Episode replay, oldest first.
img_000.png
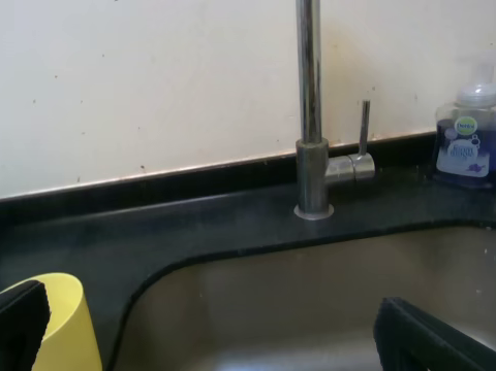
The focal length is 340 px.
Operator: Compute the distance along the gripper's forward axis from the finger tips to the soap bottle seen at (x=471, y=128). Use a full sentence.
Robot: Along the tool axis, the soap bottle seen at (x=471, y=128) sits beyond the tool tip by 0.32 metres.
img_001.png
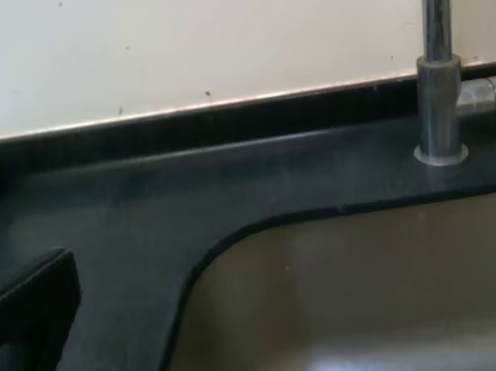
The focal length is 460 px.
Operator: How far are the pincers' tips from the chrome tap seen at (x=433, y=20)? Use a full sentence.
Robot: From the fingertips, the distance to the chrome tap seen at (x=433, y=20) comes to 0.32 metres.
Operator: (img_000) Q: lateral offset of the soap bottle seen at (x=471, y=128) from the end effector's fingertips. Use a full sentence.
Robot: Relative to the jaws, the side-to-side position of the soap bottle seen at (x=471, y=128) is 0.30 metres right.
